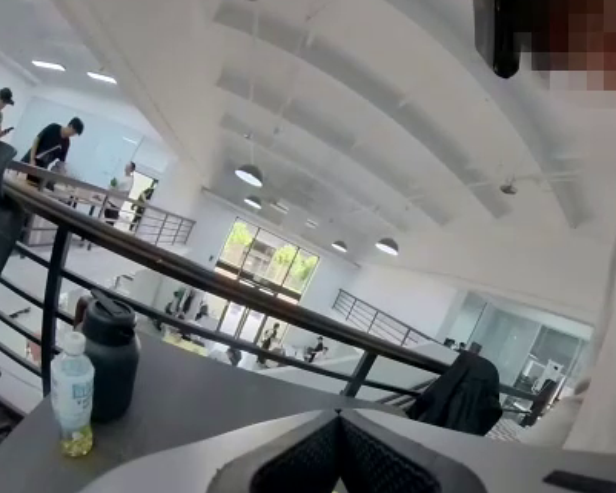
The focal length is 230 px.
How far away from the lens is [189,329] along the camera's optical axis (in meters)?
0.80

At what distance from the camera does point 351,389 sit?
0.91 m

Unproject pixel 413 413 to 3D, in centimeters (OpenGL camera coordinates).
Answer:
(61.7, -98.2, -105.0)

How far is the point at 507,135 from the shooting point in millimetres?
1882

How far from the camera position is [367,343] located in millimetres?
915

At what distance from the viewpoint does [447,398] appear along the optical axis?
1.02 meters

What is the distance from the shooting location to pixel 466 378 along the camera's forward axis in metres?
1.06

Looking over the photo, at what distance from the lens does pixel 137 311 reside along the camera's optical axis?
2.486 feet

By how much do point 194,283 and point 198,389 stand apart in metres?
0.38

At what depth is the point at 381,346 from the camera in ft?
3.07

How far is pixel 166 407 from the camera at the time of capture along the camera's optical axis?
0.42 metres

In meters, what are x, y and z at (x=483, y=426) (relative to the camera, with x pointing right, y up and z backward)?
(1.081, -1.084, -0.911)

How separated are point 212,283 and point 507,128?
2891mm

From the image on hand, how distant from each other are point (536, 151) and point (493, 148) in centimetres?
47.6

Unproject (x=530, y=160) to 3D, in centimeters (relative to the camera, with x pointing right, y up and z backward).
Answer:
(238.2, 110.5, -190.1)

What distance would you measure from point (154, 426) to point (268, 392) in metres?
0.38
